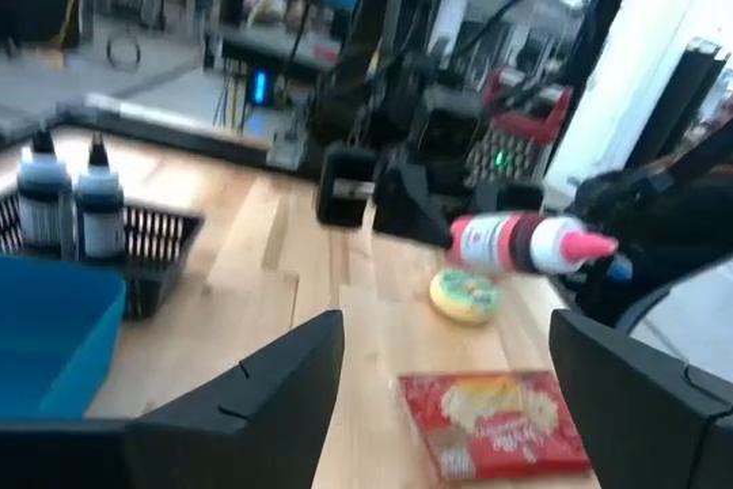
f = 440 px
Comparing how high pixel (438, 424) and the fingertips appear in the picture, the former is lower.
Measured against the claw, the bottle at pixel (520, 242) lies right.
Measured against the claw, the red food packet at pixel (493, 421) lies right.
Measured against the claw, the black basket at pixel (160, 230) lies left.
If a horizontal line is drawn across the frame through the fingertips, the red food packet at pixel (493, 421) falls below it.
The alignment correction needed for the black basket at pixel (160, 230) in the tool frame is 9.8 in to the left and 2.7 in down.
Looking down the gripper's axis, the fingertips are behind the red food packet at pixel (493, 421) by 7.4 in.
